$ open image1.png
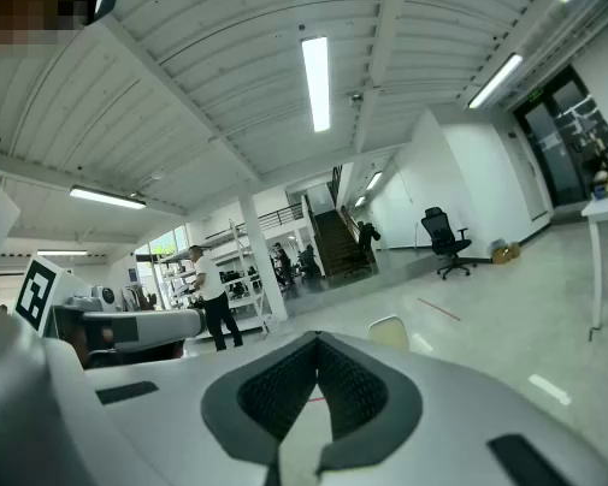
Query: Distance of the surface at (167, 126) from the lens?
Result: 1.64 m.
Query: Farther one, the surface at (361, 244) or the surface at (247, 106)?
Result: The surface at (361, 244).
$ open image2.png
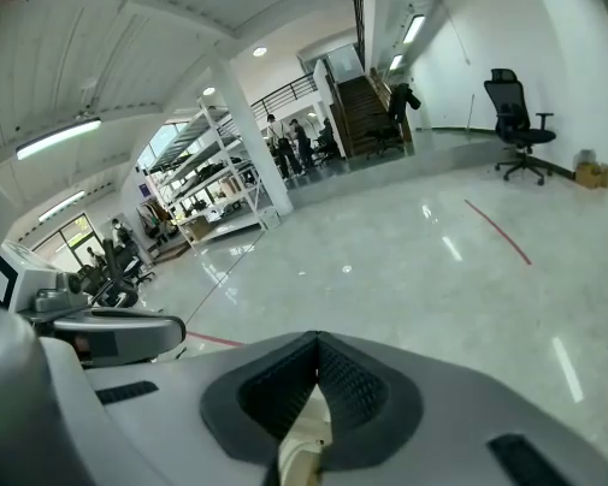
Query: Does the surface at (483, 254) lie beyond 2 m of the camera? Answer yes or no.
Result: No.
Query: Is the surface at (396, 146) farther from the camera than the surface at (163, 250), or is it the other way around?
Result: The surface at (163, 250).
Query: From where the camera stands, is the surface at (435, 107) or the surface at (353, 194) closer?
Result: The surface at (353, 194).
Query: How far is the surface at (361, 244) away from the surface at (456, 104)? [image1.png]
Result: 3.44 m.
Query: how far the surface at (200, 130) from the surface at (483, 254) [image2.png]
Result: 3.69 m.
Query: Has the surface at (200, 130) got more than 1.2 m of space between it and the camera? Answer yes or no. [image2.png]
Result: Yes.
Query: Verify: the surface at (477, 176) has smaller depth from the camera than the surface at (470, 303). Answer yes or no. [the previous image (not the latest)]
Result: No.
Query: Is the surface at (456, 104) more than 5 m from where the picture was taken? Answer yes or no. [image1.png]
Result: No.
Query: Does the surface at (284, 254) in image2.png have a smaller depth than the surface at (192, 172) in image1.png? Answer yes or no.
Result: Yes.
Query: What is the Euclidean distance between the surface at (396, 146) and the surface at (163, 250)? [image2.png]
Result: 6.32 m.
